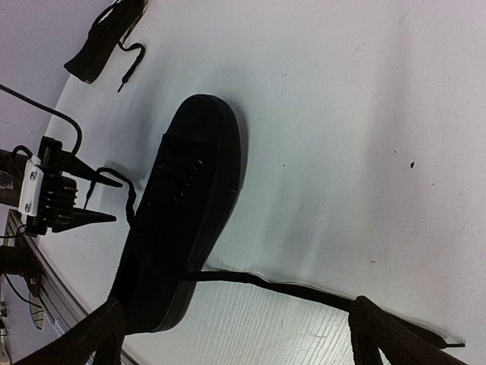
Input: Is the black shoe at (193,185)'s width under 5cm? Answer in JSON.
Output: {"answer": false}
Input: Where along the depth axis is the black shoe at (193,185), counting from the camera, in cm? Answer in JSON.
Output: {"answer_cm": 22.6}
